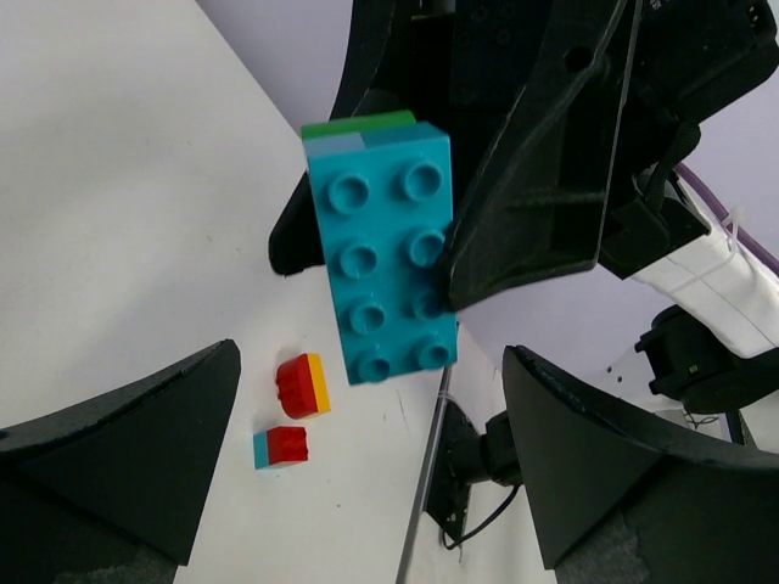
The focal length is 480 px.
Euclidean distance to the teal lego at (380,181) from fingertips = 63 mm
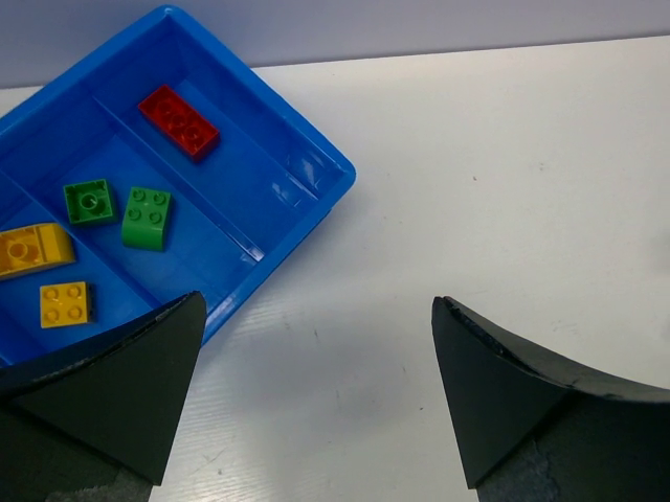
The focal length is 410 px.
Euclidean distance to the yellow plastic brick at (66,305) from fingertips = 252 mm
